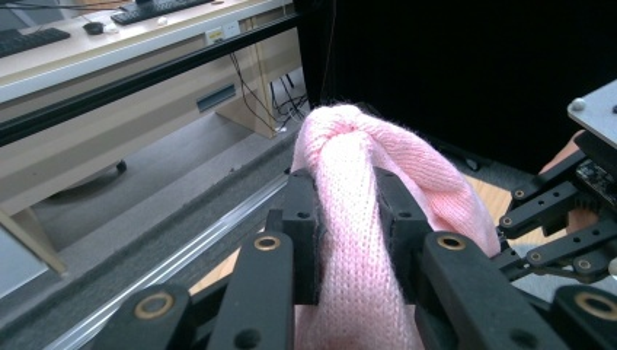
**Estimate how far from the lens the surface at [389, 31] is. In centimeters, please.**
143.0

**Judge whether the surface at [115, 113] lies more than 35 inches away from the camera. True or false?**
true

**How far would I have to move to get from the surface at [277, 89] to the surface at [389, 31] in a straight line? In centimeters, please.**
105.9

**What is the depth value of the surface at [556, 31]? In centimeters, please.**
102.3

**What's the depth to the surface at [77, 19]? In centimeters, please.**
134.6

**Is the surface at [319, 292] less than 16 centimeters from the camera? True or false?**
true

